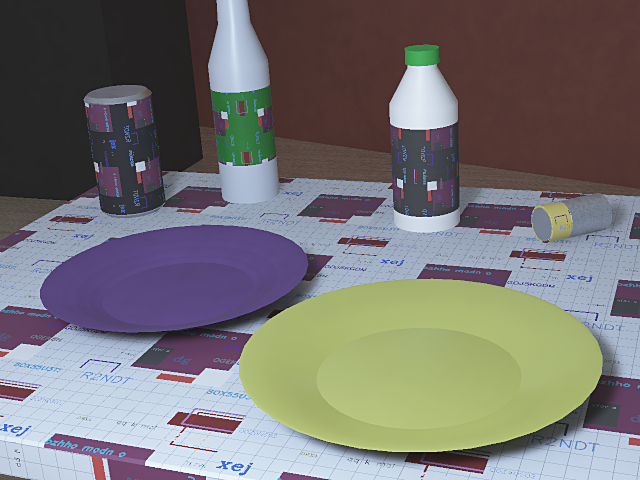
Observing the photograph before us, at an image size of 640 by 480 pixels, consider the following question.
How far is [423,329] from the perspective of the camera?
0.709m

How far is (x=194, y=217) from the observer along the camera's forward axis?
3.210 ft

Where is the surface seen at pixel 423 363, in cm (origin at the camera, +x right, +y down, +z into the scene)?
(6.9, 8.3, 66.3)

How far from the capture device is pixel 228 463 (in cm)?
57.5

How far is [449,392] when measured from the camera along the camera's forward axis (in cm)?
62.5

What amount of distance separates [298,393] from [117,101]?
16.98 inches

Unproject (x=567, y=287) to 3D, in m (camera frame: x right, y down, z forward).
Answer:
(0.192, 0.037, 0.769)

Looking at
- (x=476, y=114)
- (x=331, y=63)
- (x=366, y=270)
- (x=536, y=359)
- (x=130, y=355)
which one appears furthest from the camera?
(x=331, y=63)

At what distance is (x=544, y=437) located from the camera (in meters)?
0.578

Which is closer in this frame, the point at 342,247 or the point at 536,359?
the point at 536,359

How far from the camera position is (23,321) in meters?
0.777

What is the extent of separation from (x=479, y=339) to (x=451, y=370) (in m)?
0.048

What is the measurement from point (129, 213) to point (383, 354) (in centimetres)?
39.9

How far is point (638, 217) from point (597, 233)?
5.6 cm

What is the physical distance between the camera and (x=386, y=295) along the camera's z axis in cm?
73.9

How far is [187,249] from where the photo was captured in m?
0.871

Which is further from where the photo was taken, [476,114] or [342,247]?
[476,114]
